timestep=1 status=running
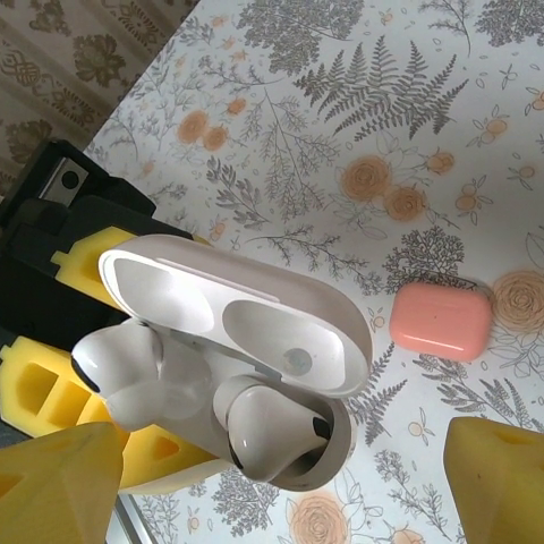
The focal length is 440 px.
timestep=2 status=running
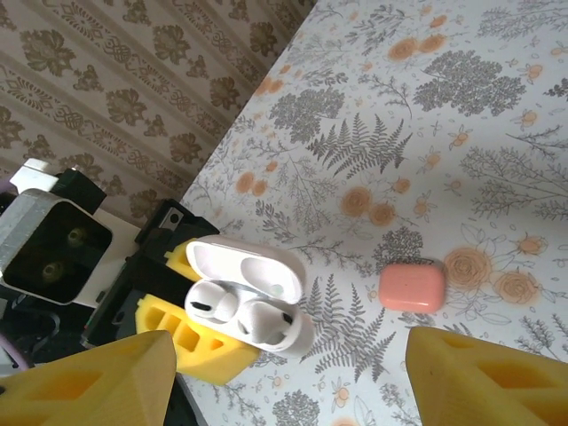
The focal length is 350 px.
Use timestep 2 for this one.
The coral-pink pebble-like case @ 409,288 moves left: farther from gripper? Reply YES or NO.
NO.

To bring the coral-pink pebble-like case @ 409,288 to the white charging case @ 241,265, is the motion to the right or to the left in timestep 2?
left

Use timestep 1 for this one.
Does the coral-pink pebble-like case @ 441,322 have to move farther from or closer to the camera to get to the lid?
closer

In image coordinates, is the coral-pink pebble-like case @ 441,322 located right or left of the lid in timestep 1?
right

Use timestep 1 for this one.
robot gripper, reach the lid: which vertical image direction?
up

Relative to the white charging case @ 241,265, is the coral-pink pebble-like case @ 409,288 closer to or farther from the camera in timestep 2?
farther

